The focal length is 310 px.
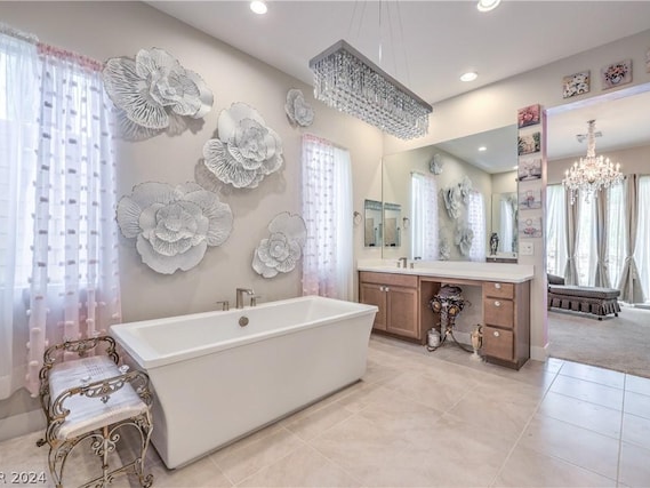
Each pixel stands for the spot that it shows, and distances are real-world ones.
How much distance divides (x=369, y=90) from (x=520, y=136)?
78.1 inches

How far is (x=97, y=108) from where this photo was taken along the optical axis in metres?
2.21

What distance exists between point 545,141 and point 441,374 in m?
2.58

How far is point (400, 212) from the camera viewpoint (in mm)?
4293

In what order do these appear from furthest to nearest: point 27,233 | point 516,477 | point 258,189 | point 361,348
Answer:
point 258,189, point 361,348, point 27,233, point 516,477

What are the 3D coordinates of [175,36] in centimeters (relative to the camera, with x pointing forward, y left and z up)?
(262, 122, 171)

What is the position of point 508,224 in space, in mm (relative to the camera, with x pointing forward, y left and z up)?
(3346, -2056, 216)

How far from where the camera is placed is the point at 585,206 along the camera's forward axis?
19.5 feet

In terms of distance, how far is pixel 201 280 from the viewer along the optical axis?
2.75 m

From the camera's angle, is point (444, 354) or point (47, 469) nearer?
point (47, 469)

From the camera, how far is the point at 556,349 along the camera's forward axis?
3.31 metres

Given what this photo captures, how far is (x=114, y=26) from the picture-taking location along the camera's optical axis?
2337mm

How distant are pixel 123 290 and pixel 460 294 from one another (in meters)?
3.26

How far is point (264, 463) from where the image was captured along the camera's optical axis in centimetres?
170

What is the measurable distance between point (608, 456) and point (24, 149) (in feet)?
12.5

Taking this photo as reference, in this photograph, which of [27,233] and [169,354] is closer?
[169,354]

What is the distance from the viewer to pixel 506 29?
2528mm

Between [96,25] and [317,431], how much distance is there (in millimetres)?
3150

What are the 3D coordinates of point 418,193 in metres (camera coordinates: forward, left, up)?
(4.15, -1.28, 0.68)

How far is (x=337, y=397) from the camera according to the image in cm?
240

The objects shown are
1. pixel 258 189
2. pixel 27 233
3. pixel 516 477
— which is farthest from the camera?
pixel 258 189

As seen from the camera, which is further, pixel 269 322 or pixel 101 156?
pixel 269 322

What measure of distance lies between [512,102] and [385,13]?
1.76 m
